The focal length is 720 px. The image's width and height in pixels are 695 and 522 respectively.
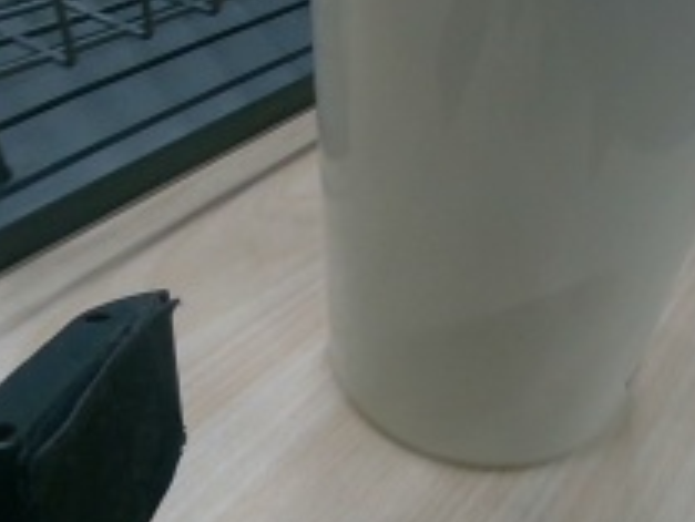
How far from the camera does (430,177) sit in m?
0.12

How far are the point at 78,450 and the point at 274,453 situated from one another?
0.321 ft

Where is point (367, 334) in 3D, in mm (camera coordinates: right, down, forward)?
(5, 16, 153)

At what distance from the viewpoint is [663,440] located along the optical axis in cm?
16.7

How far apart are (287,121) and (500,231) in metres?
0.17

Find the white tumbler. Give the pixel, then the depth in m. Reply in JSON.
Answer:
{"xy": [527, 157], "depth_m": 0.110}

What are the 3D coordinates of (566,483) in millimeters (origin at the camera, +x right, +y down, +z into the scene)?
(50, 50, 158)

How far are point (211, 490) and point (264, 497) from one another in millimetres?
12

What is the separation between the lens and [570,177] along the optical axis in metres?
0.11

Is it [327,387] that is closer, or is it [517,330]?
[517,330]

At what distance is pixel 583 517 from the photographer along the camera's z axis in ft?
0.50

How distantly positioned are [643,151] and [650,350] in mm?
96

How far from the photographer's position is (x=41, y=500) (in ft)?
0.21

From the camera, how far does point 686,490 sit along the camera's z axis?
15.6cm

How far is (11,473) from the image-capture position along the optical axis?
63 mm

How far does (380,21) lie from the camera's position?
0.11 m

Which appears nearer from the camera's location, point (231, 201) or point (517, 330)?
point (517, 330)

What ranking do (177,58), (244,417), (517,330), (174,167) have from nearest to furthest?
(517,330), (244,417), (174,167), (177,58)
